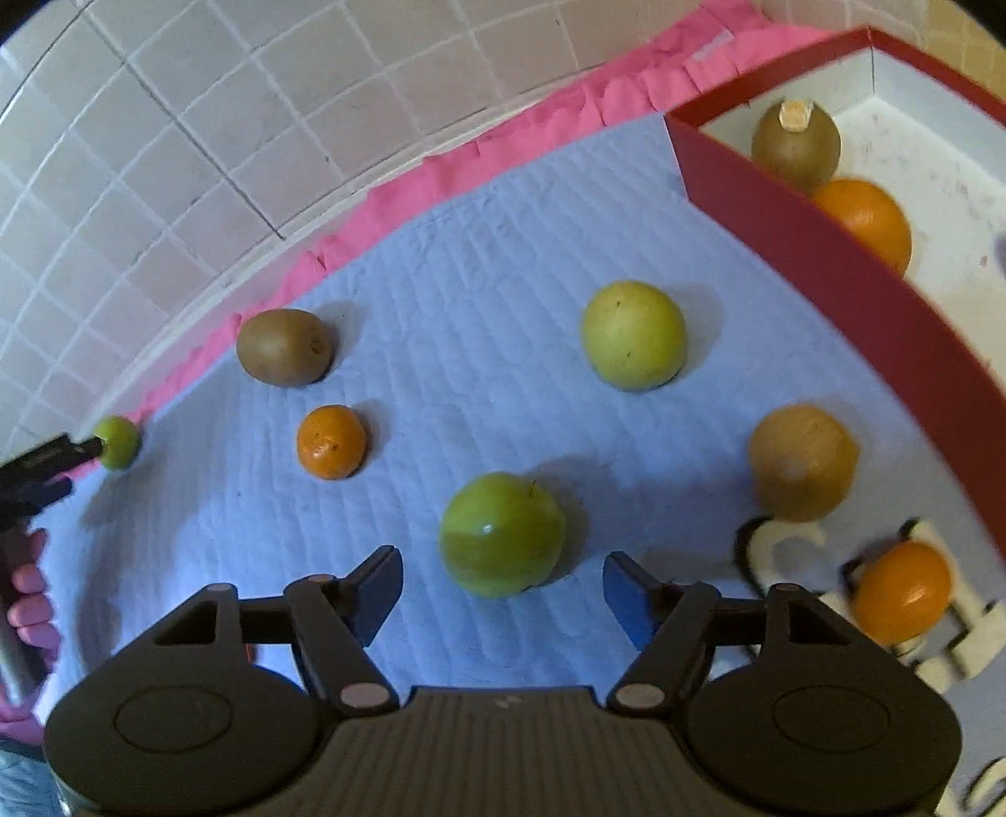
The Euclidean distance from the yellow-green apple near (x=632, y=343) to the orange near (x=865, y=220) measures 125 millimetres.
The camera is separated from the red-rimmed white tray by 148 millimetres.
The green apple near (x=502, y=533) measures 46 millimetres across.
